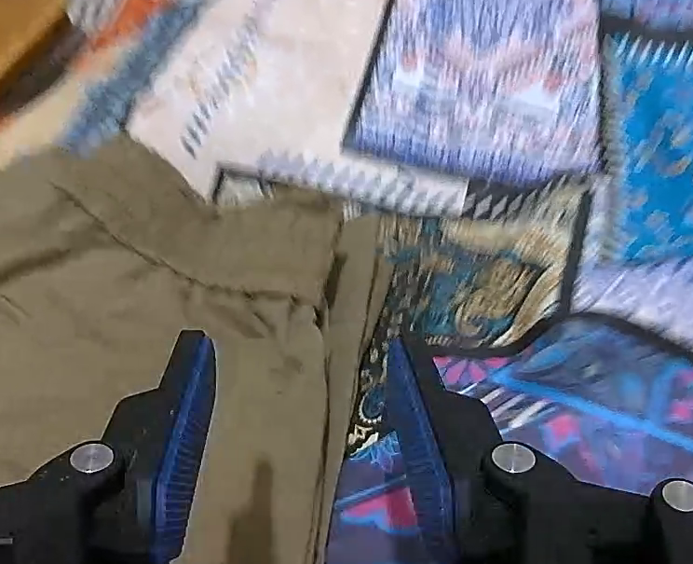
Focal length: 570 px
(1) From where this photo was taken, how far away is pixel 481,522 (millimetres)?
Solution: 74 millimetres
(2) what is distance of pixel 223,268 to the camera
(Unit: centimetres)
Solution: 24.5 centimetres
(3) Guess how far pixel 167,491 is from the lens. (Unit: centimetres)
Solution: 7.6 centimetres
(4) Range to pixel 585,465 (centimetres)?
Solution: 19.4 centimetres
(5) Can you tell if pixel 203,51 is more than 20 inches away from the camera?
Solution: No
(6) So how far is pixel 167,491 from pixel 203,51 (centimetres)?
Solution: 41.2 centimetres
